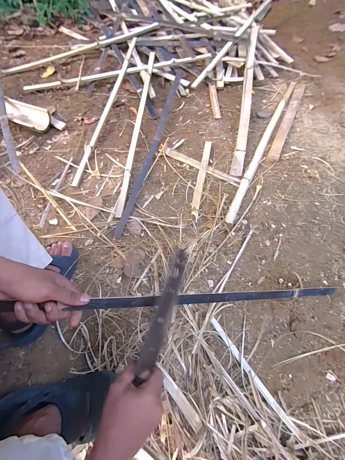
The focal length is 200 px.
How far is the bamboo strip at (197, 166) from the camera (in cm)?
77.9
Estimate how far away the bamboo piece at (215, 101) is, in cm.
94.2
